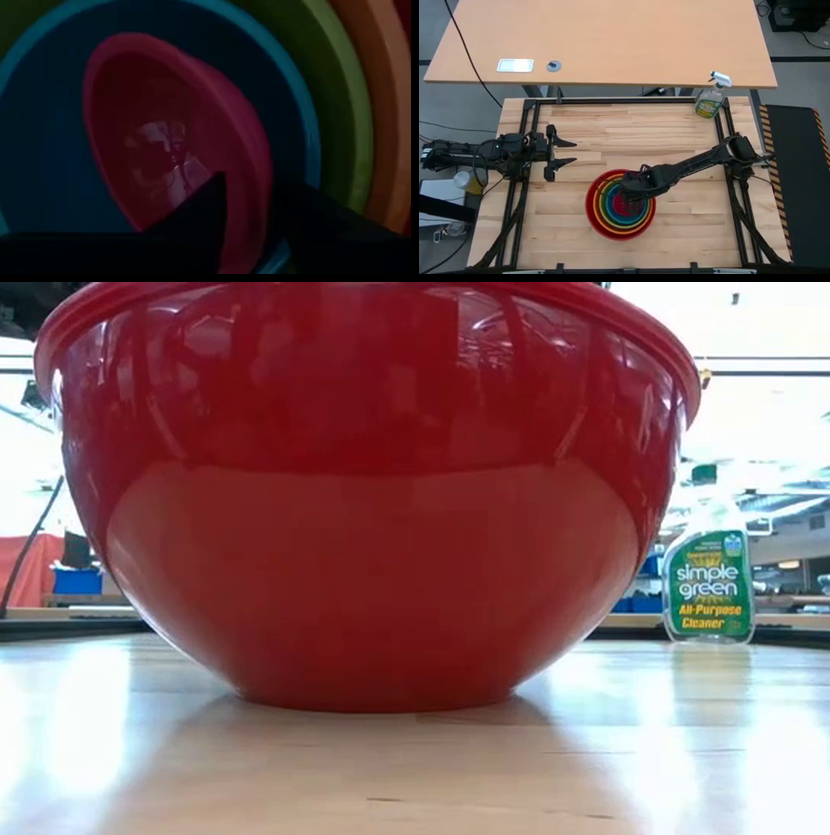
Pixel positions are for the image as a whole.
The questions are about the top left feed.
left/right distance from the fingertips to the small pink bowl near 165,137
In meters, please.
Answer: left: 0.041
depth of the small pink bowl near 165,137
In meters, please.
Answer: 0.123
